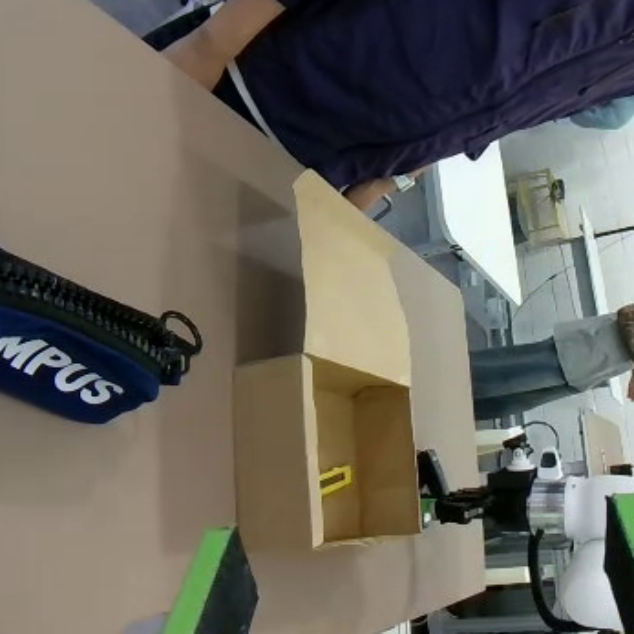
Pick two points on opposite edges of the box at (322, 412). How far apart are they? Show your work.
Physical size: about 41.9 cm
Edges: (306, 174), (331, 546)
Size in the image = sqrt((331 - 306)^2 + (546 - 174)^2) = 373 px
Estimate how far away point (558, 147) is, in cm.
473.1
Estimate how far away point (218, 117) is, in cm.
67.1
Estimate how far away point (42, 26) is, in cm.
44.9
